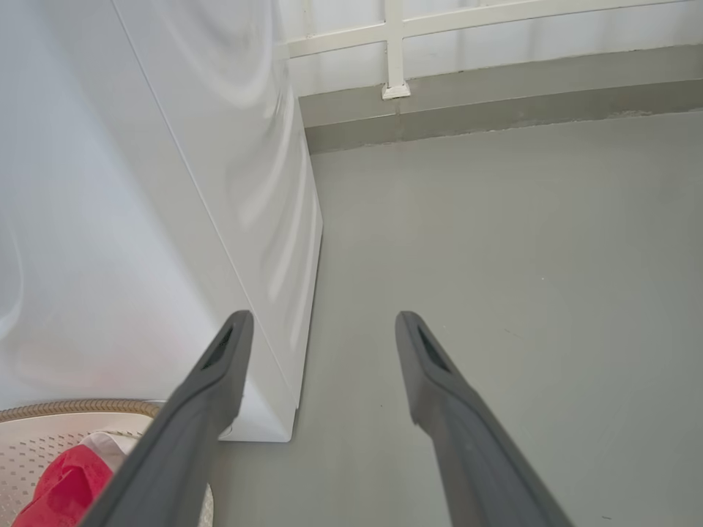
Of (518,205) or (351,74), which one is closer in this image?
(518,205)

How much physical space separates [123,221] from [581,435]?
0.51 metres

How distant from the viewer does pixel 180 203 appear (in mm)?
217

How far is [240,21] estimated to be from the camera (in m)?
0.35

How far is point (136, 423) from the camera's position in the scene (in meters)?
0.34

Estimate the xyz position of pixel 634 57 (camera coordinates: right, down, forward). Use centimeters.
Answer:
(77.4, -56.4, 108.1)

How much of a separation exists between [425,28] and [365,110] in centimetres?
25.3

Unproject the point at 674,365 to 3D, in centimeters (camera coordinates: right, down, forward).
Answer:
(40.8, 13.0, 47.7)

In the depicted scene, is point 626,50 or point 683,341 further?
point 626,50

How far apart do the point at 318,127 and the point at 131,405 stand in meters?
0.86

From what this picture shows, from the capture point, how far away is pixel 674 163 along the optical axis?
80.9cm

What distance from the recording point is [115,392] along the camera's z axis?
33.4 centimetres

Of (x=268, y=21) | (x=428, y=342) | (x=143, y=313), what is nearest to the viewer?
(x=428, y=342)

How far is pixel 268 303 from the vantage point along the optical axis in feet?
1.22

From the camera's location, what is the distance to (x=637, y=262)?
2.015ft

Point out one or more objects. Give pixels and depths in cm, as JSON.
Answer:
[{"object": "low ledge", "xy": [506, 86], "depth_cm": 103.0}]

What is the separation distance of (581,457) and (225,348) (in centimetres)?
47.0

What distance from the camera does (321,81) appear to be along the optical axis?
1147mm
